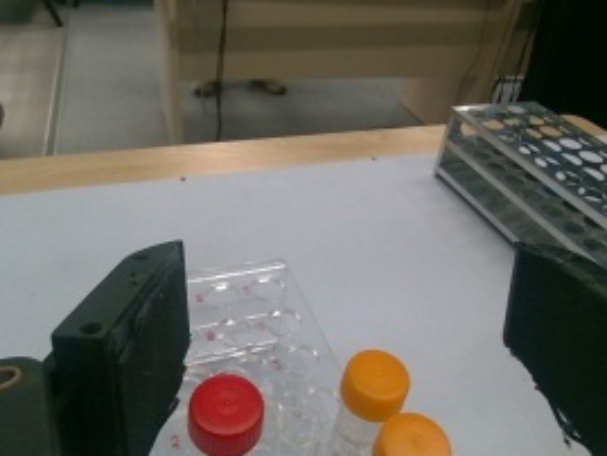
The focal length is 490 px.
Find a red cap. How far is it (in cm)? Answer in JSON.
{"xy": [226, 407], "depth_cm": 13.2}
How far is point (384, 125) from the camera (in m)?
2.191
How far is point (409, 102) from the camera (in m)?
2.276
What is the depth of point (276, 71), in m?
1.565
